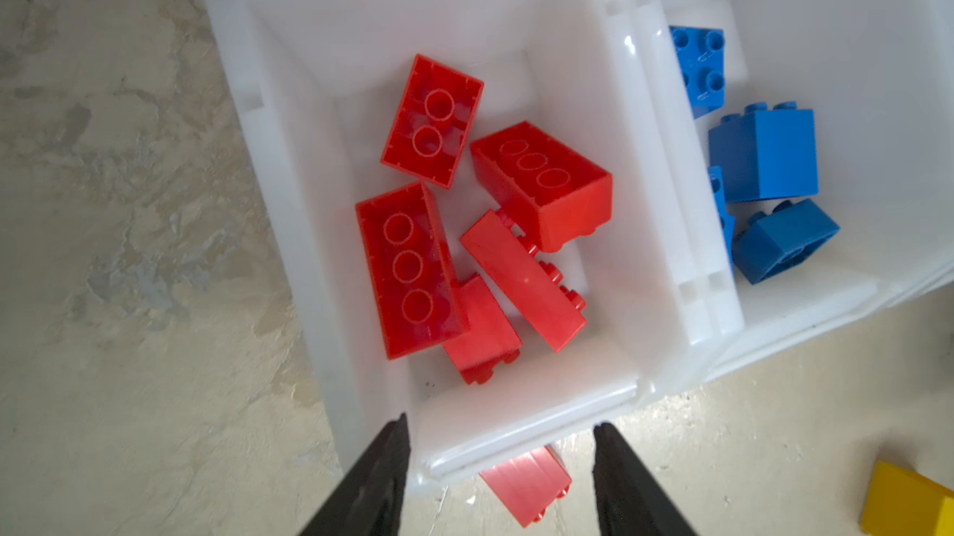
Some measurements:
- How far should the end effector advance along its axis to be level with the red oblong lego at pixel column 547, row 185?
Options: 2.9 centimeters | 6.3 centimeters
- 6.3 centimeters
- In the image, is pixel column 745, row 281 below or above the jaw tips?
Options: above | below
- above
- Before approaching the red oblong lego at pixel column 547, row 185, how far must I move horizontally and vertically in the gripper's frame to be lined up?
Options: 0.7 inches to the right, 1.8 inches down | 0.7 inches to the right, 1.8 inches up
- 0.7 inches to the right, 1.8 inches up
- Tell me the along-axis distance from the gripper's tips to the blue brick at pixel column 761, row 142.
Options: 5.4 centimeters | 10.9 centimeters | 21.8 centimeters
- 10.9 centimeters
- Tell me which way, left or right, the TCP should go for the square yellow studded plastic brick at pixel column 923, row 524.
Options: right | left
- right
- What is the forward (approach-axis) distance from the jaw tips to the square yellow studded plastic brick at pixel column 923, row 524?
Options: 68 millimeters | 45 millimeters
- 45 millimeters
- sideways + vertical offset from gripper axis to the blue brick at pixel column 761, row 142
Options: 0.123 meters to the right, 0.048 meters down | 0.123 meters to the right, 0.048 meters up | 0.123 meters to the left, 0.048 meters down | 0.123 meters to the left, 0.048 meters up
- 0.123 meters to the right, 0.048 meters up
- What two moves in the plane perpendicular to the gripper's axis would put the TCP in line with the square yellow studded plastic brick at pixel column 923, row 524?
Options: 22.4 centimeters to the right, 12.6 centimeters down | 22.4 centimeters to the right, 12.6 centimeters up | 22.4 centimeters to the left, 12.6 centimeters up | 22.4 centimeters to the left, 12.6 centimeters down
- 22.4 centimeters to the right, 12.6 centimeters down
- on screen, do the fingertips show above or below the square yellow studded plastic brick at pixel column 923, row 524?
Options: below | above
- above
